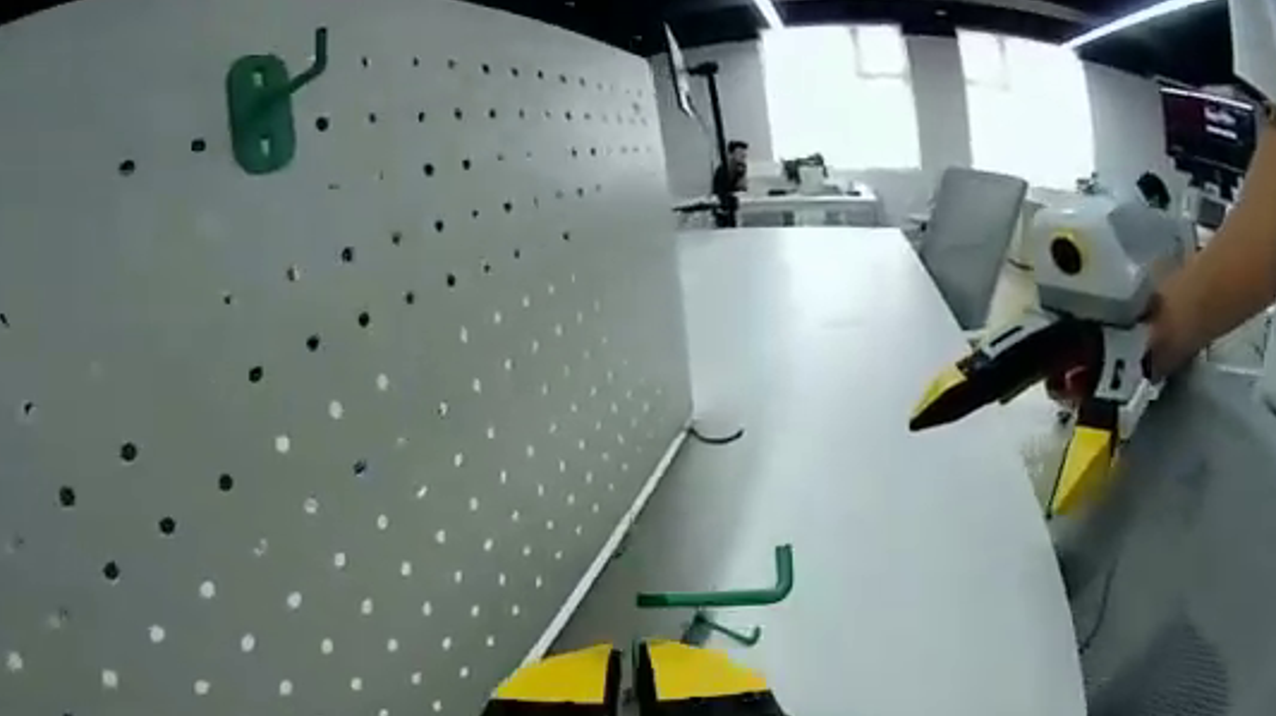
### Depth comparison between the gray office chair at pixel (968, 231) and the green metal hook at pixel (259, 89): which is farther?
The gray office chair is the farther one.

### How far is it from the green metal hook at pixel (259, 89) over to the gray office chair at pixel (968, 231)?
Around 50.7 in.

